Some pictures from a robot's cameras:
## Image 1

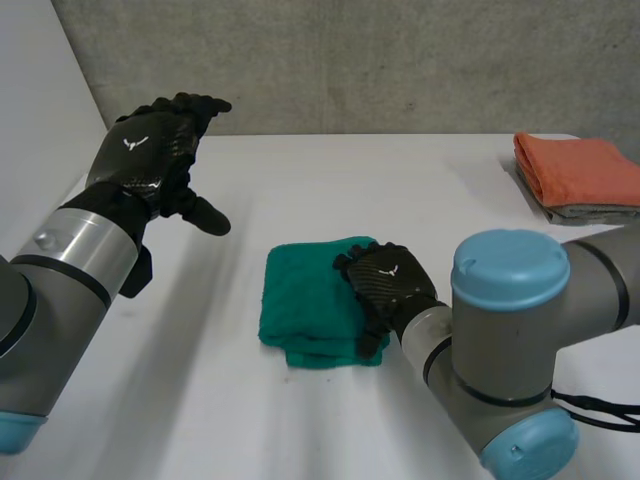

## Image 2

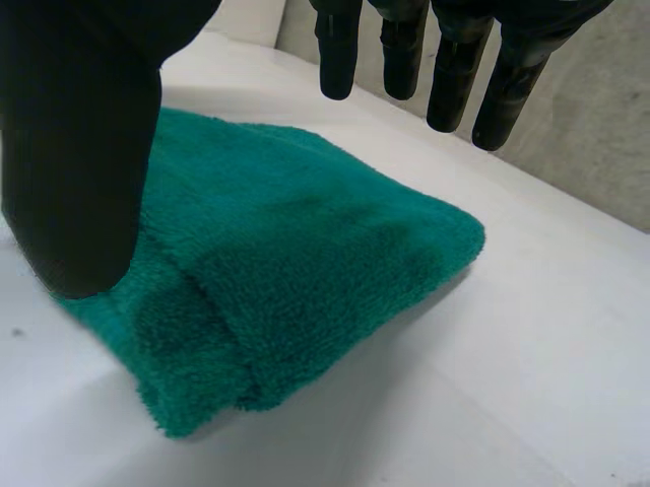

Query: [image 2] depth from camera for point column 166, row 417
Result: 12.3 cm.
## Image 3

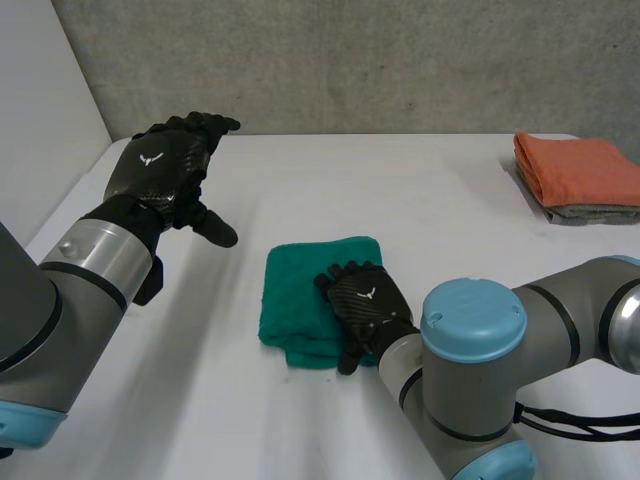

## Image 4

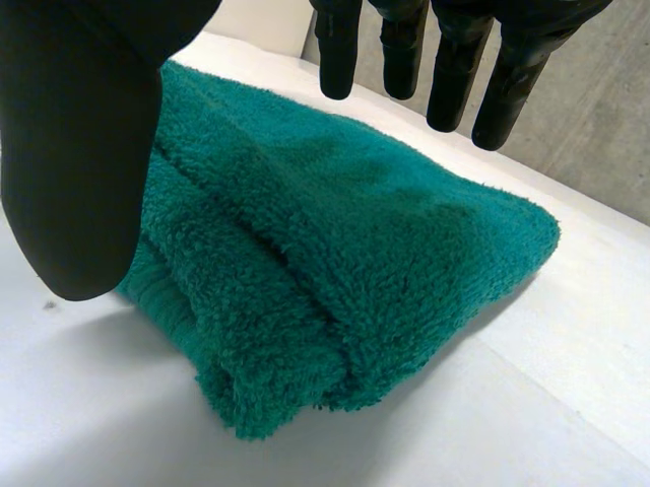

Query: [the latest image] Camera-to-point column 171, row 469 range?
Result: 9.1 cm.
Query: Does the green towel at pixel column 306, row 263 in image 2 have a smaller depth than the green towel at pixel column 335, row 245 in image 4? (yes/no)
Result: No.
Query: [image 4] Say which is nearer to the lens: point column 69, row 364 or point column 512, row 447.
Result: Point column 69, row 364.
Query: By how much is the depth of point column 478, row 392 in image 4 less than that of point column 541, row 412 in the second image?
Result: 4.7 cm.
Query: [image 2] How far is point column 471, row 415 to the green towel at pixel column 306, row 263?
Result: 10.4 cm.
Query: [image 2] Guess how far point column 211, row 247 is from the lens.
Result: 14.6 cm.
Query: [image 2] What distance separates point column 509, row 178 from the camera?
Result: 57.0 cm.
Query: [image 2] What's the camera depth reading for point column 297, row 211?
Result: 19.1 cm.
